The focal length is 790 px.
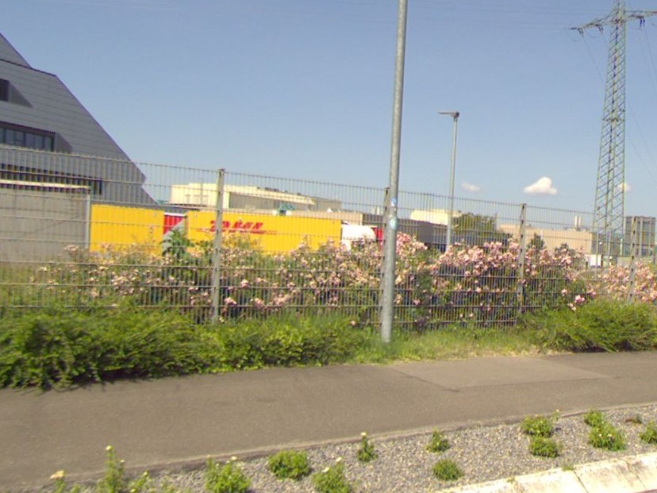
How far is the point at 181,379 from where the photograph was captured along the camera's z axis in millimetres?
7399

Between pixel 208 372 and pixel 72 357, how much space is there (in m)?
1.24

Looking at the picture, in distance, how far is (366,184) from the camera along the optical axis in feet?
31.7

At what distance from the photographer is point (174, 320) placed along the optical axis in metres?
7.96

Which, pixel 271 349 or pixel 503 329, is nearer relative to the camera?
pixel 271 349

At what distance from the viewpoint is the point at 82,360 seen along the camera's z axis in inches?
285

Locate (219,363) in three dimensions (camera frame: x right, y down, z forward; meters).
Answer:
(-1.06, 1.12, 8.11)

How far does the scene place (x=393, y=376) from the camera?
7.96m

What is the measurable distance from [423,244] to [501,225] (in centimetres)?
111

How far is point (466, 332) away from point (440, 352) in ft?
3.63

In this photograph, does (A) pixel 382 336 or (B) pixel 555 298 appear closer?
(A) pixel 382 336

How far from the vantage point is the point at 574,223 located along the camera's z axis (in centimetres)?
1150

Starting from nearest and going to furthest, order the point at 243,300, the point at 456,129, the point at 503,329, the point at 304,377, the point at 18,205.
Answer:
the point at 304,377
the point at 243,300
the point at 503,329
the point at 456,129
the point at 18,205

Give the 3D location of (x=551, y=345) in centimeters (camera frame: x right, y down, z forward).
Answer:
(300, 128, 1028)

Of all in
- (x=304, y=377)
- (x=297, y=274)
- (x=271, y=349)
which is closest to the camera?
(x=304, y=377)

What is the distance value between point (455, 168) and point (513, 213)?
9178 millimetres

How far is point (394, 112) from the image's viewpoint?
915cm

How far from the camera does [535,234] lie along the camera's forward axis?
11.0 metres

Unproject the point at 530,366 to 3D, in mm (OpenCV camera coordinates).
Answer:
(2302, 1317, 8742)

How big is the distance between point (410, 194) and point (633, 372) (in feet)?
11.4

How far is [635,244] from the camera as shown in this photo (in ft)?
40.3

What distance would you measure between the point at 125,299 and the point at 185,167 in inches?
56.0

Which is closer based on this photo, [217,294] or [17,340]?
[17,340]
